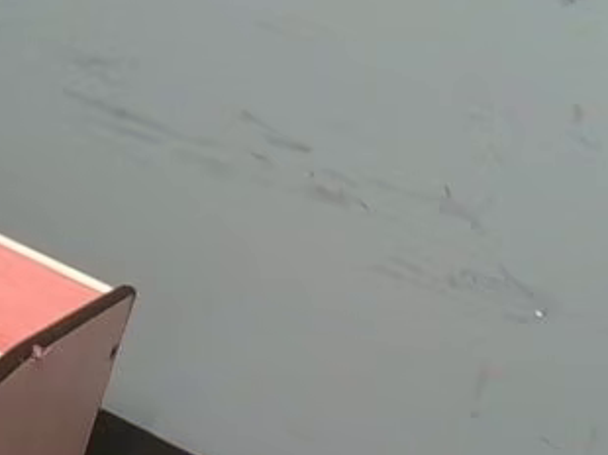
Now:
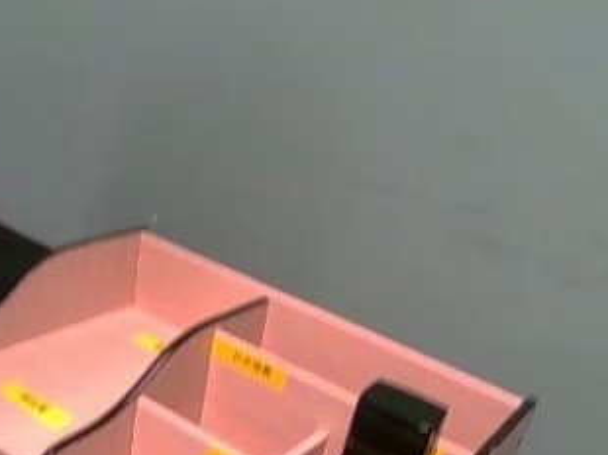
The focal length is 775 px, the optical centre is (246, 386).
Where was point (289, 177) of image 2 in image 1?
out of view
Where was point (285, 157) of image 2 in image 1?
out of view
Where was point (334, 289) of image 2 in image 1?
out of view
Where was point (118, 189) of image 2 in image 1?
out of view
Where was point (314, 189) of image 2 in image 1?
out of view
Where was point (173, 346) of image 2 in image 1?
out of view
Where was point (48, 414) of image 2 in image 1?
out of view
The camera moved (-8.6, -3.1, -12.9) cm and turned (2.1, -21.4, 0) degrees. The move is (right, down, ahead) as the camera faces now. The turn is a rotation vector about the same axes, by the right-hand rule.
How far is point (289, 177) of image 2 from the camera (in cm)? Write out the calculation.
Match in image 1: out of view, so can't triangulate
Depth: about 62.3 cm
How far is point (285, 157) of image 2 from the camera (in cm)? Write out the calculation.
Match in image 1: out of view, so can't triangulate
Depth: about 61.9 cm
